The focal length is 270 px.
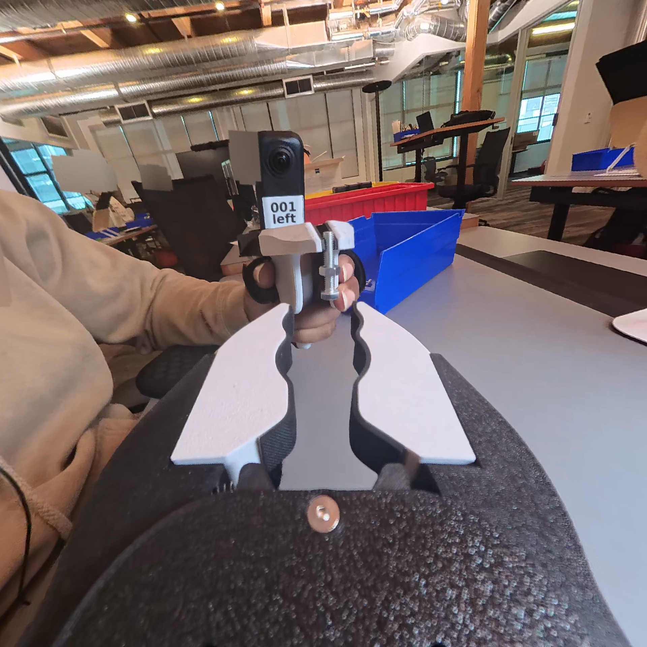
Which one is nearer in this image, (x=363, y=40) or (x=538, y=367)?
(x=538, y=367)

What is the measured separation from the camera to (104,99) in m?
4.610

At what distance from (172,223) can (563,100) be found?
536.4 centimetres

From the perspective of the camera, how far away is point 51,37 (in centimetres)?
361.2

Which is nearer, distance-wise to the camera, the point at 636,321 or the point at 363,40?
the point at 636,321

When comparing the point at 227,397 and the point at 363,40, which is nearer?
the point at 227,397

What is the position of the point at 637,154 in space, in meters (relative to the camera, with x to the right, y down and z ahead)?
(0.321, -0.173, 0.278)

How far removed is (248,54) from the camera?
421.9 cm

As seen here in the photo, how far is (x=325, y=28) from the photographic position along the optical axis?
4.195 meters

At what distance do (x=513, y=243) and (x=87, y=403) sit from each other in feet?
2.588

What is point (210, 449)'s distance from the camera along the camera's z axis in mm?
64

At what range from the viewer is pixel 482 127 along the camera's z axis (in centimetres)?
270.1

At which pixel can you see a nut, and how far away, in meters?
(328, 271), 0.141 meters

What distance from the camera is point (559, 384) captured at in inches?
9.74

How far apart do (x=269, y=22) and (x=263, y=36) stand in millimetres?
197

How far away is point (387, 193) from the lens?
2.540ft

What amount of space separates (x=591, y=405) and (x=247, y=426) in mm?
289

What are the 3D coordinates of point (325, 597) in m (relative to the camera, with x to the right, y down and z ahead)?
(0.000, 0.041, 0.040)
